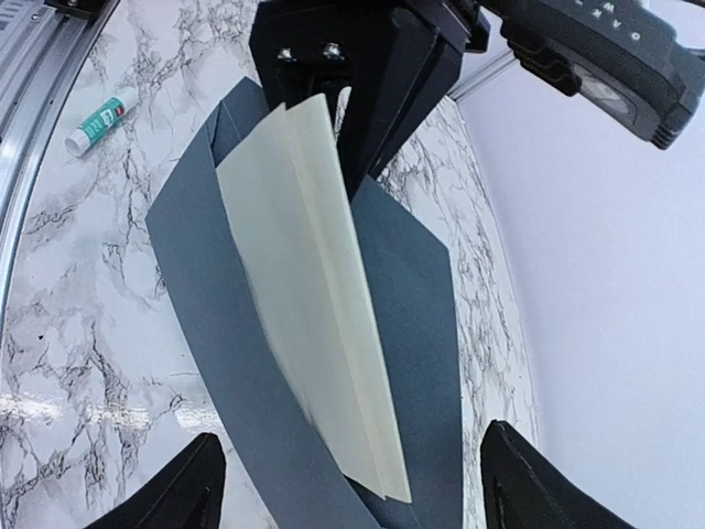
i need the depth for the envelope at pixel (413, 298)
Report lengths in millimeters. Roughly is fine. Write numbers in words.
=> One hundred seventeen millimetres
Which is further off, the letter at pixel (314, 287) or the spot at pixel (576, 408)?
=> The spot at pixel (576, 408)
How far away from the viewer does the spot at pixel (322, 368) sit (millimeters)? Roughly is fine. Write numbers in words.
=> One hundred twenty-five millimetres
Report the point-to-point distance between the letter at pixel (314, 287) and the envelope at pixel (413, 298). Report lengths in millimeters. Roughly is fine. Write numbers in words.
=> Thirty-one millimetres
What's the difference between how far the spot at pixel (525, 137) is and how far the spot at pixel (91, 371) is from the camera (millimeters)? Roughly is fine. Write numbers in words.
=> Five hundred four millimetres
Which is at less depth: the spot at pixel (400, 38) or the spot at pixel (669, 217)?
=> The spot at pixel (400, 38)
